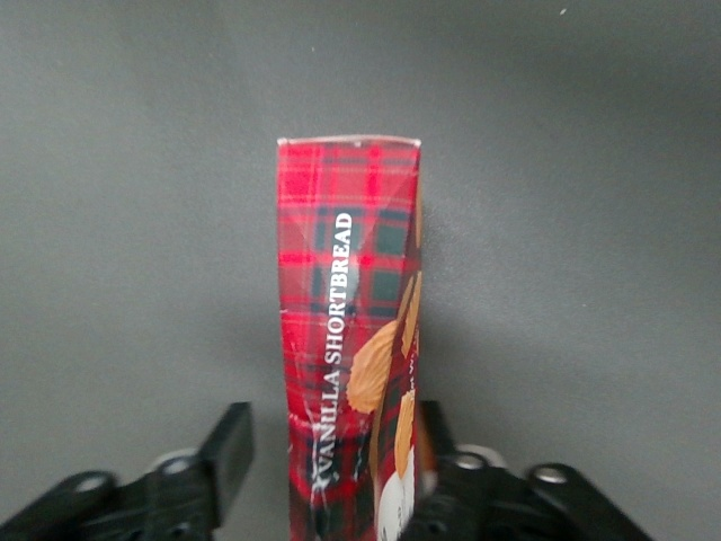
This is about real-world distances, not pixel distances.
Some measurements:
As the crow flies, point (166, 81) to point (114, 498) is 21.1 centimetres.
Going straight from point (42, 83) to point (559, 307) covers 30.2 centimetres.
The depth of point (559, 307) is 21.7 centimetres.
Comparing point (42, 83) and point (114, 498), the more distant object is point (42, 83).
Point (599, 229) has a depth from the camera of 21.6 centimetres.
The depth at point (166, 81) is 23.5 centimetres.
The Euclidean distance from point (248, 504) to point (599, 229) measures 22.9 centimetres.
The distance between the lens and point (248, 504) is 22.9 centimetres.
